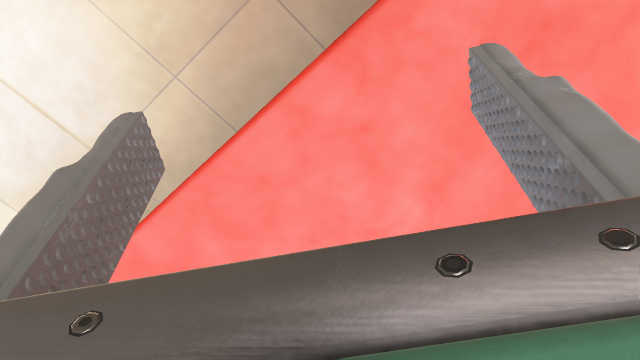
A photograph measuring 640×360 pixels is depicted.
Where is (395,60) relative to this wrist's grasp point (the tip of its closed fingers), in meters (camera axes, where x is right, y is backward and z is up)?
(0.064, -0.236, 0.071)

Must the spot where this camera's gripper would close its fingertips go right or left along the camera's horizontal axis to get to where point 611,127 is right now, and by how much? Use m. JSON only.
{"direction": "right", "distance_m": 0.065}

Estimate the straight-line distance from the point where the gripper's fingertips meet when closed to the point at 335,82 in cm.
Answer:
25.1

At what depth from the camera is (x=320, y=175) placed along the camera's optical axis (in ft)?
1.546

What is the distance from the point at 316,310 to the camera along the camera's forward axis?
0.219ft

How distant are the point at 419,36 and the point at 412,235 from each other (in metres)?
0.361

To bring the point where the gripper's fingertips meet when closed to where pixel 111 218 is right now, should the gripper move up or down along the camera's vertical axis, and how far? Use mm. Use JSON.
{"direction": "down", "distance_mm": 34}

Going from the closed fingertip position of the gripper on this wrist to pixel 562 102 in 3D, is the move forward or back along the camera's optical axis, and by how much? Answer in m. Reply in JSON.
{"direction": "back", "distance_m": 0.059}

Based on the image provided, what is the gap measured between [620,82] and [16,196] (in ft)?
4.706

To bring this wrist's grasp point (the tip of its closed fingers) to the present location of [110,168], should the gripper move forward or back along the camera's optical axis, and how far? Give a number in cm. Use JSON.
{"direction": "back", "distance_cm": 3.2}

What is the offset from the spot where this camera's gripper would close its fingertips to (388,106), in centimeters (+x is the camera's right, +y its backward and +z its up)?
(6.1, -25.5, 3.7)

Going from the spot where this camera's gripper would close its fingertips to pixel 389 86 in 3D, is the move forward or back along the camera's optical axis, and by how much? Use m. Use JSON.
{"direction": "forward", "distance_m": 0.246}

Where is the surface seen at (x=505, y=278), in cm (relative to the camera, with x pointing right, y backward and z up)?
(2.3, -6.5, -1.2)

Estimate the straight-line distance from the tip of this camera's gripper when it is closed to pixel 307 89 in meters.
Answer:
0.252

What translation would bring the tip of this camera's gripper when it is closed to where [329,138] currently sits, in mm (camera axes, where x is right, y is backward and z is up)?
(12, -269, 12)

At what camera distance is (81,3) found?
1.163 meters

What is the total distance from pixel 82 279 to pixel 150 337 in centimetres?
7.0

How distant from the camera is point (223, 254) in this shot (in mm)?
514

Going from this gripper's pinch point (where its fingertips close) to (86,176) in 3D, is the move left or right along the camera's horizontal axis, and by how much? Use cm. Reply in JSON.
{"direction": "left", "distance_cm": 5.9}

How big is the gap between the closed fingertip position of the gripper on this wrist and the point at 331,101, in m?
0.256
